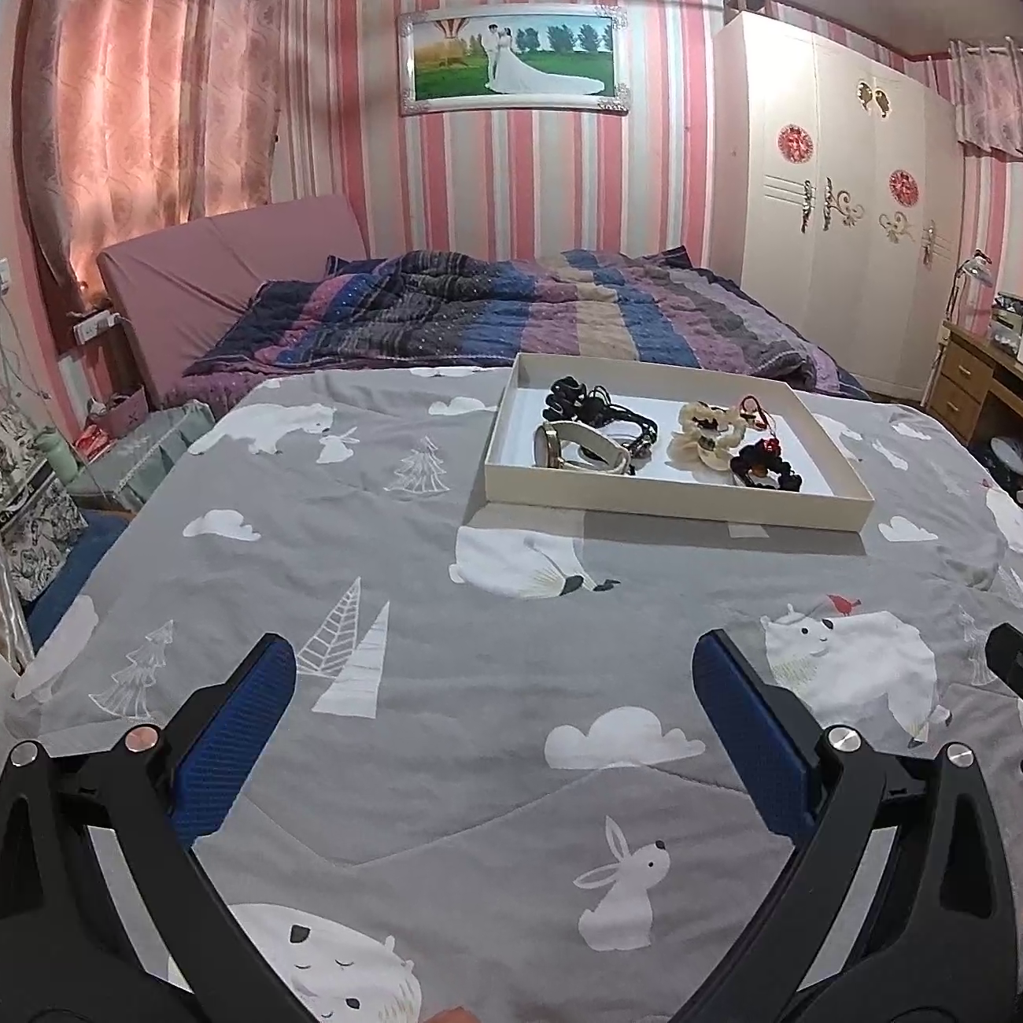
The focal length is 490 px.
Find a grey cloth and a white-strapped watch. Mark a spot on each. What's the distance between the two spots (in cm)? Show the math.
Grey cloth: at (436, 804), depth ≈ 19.3 cm
White-strapped watch: at (611, 456), depth ≈ 39.6 cm
Offset in the image plane ≈ 21.7 cm
Depth offset = 39.6 - 19.3 = 20.3 cm
Distance = √(offset in the image plane² + depth offset²) = √(21.7² + 20.3²) = 29.7 cm
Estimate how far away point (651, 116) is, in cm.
208.8
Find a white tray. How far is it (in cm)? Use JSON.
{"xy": [834, 499], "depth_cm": 31.8}
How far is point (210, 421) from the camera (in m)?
1.287
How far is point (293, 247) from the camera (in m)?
1.991
